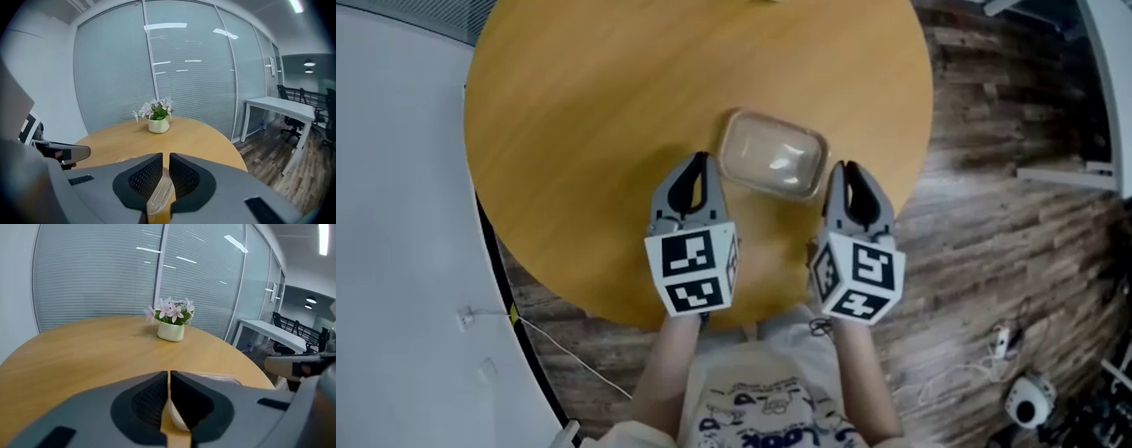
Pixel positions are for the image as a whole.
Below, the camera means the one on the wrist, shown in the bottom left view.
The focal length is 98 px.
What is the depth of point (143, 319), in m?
0.661
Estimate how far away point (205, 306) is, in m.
0.996
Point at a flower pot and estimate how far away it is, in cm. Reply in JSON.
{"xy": [171, 330], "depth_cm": 41.9}
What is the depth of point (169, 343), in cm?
41.2
